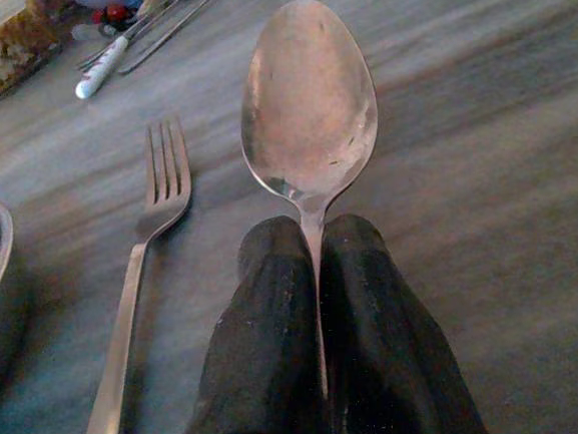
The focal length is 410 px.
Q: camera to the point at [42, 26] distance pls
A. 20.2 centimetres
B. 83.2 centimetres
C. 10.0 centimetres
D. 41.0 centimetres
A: D
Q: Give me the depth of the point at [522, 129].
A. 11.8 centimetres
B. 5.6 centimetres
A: A
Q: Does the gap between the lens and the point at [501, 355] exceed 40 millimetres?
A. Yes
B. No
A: A
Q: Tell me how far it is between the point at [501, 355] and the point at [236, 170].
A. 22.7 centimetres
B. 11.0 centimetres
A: B
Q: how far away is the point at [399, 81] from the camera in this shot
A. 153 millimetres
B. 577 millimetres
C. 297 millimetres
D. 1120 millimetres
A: A
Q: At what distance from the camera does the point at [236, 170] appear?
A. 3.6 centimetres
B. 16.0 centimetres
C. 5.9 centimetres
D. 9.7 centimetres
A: B
